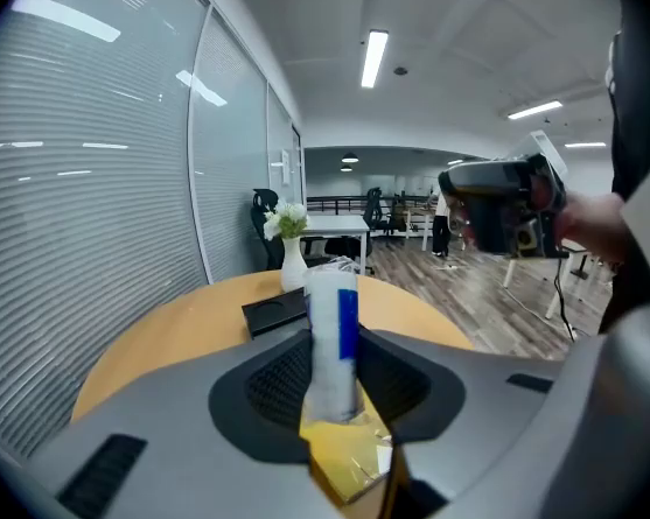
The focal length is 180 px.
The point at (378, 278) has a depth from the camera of 2.2 m.
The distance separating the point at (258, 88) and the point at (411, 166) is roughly 4.7 m.
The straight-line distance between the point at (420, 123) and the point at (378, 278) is 3.5 m.
